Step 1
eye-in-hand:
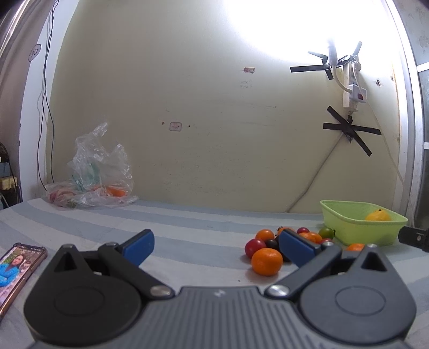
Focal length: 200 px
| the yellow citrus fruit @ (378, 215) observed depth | 292 millimetres |
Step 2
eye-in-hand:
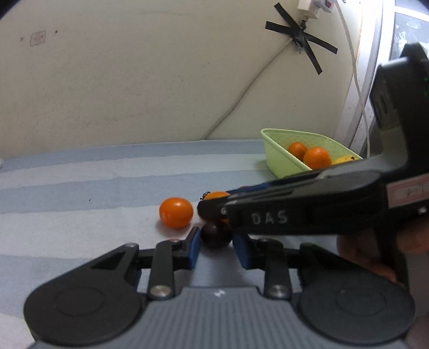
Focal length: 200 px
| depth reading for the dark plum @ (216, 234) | 149 millimetres |
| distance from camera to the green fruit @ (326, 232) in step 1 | 316 millimetres |
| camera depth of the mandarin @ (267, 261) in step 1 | 223 millimetres |
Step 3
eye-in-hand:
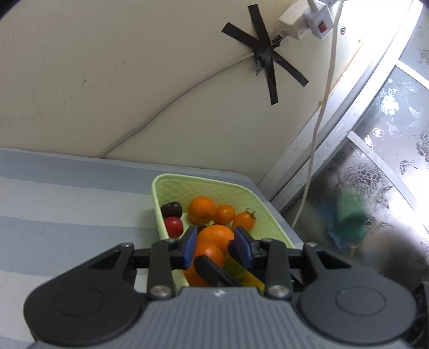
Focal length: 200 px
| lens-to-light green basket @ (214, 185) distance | 284 millimetres |
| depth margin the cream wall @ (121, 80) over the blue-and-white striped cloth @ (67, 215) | 45 millimetres |
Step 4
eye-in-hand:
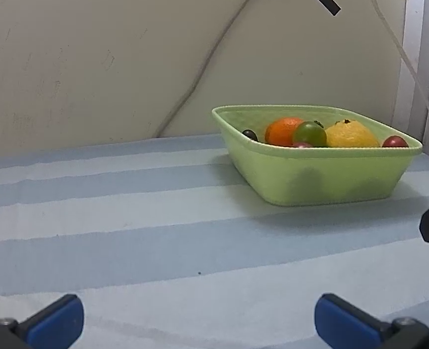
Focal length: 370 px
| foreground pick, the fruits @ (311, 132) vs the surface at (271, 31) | The fruits @ (311, 132) |
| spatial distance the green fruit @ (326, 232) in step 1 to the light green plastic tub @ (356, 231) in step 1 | 58 millimetres |
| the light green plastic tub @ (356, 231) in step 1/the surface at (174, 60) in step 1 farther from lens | The surface at (174, 60) in step 1 |
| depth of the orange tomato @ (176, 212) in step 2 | 168 millimetres |
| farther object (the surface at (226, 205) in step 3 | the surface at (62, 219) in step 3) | The surface at (226, 205) in step 3 |
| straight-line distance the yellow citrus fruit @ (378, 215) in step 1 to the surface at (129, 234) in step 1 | 470 millimetres |
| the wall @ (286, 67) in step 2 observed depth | 368 millimetres |
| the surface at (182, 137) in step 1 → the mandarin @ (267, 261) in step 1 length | 425 millimetres |
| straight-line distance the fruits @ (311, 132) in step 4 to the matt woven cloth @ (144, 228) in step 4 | 161 millimetres |
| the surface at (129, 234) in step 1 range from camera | 322 millimetres |
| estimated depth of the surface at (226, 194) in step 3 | 303 millimetres |
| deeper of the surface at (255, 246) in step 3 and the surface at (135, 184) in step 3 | The surface at (135, 184) in step 3 |
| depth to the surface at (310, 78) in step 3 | 369 millimetres |
